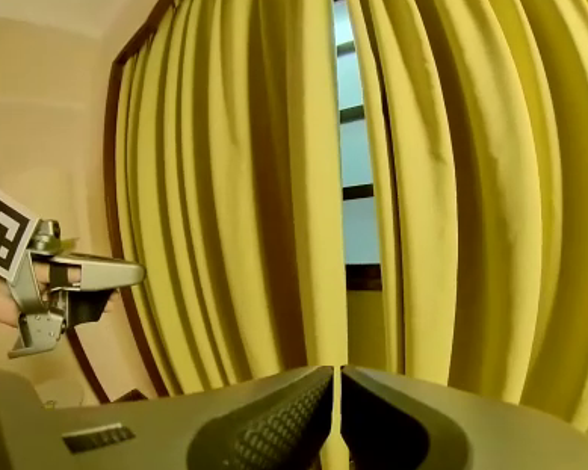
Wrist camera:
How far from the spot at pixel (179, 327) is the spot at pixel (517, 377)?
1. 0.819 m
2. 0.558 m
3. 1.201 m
3.
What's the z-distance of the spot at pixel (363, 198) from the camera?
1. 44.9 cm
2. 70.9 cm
2.
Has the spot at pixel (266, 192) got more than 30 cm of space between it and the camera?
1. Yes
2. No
1.
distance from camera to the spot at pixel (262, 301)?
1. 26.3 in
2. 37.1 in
1.
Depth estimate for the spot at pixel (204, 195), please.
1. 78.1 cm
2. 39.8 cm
1.
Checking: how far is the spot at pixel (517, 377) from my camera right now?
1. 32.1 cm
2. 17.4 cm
1.
